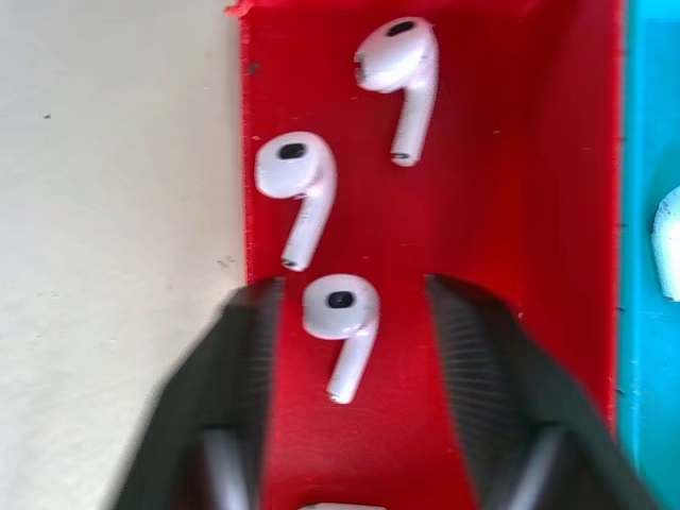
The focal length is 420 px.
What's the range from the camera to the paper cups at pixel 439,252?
I can't find the paper cups in this picture.

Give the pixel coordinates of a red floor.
509,214

